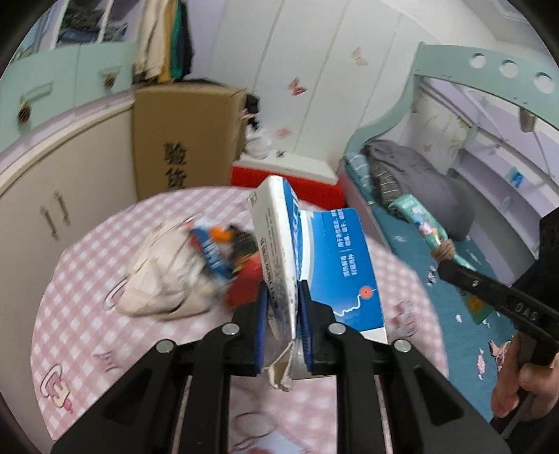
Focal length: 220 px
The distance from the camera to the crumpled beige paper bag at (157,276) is 8.1 inches.
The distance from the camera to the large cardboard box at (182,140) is 29.5 inches.
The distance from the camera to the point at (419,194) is 40.2 inches.
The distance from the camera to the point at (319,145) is 59.5 inches.
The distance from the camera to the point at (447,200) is 40.6 inches.
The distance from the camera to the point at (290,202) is 5.0 inches.
